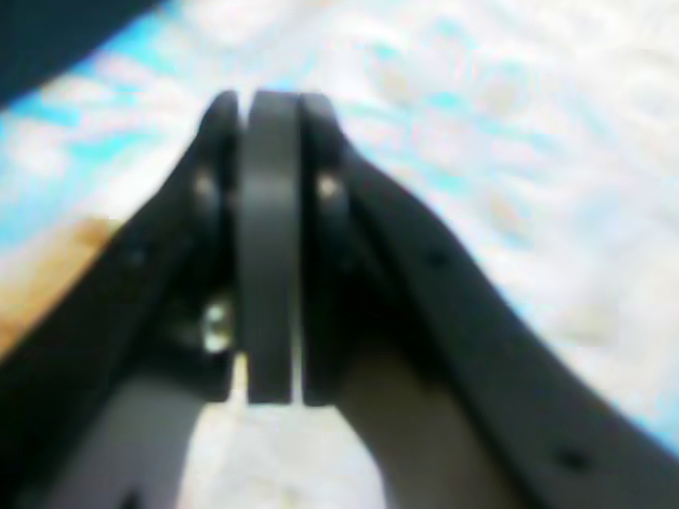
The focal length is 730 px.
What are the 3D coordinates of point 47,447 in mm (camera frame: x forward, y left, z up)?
(57, 23, -15)

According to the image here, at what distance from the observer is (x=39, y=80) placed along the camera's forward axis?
17.0 centimetres

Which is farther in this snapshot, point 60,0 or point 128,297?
point 60,0

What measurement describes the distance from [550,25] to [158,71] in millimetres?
112

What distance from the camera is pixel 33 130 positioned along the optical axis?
168 millimetres

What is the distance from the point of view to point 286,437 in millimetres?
163

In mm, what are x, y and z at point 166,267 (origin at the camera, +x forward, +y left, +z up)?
(80, 19, -1)

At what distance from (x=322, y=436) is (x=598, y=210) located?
9.2cm

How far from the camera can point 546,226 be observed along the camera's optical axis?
0.623 feet

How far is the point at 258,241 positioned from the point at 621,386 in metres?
0.124

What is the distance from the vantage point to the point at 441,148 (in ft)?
0.625

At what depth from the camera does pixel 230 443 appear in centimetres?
16.0

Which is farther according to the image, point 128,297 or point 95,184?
point 95,184

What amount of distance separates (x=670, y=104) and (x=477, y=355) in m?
0.168

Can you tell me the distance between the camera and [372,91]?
0.627ft

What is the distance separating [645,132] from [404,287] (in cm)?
15.2

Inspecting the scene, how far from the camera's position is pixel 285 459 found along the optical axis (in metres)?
0.162

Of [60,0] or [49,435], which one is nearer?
[49,435]

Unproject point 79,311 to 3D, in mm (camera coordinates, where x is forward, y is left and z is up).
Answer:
(73, 27, -6)

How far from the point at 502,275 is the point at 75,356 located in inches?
5.24

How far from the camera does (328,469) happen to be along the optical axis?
0.537 ft
